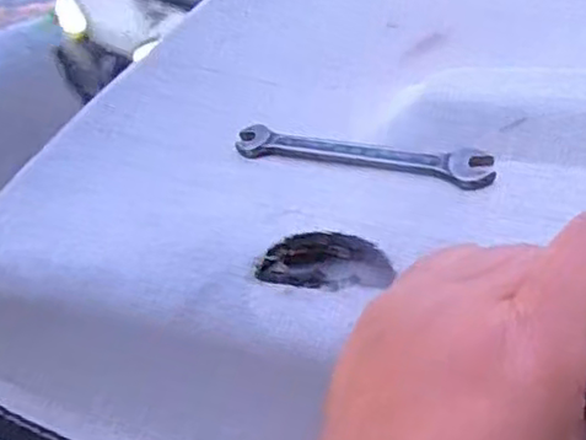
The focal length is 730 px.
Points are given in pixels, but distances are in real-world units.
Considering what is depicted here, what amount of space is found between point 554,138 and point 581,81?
0.040 m

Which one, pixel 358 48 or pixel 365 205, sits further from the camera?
pixel 358 48

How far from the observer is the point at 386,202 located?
11.86 inches

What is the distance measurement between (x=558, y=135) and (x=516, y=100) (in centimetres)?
2.8

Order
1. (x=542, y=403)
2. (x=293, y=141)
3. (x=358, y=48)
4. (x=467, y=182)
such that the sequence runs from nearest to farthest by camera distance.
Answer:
(x=542, y=403)
(x=467, y=182)
(x=293, y=141)
(x=358, y=48)

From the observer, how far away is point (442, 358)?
183mm

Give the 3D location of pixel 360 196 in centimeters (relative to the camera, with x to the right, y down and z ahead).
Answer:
(2.9, -1.0, 30.8)

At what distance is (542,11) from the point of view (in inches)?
17.51

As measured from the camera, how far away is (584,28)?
0.421 metres

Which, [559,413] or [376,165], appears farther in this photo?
[376,165]

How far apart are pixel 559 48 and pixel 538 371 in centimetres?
29.1

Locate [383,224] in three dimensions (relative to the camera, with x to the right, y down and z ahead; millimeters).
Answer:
(37, 1, 291)

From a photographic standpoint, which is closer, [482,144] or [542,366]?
[542,366]

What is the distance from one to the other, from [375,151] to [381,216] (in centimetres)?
4.2

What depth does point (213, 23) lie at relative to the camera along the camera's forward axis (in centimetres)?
44.2

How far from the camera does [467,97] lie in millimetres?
331

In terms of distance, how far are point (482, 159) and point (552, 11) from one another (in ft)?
0.631

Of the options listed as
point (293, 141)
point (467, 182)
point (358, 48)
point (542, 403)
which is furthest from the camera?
point (358, 48)

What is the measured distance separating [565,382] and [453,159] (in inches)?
5.93

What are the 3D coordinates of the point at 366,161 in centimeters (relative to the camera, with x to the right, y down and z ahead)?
(3.3, -2.6, 32.2)

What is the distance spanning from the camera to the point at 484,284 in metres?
0.195

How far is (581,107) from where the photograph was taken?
0.309m

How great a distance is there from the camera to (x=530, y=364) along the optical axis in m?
0.173
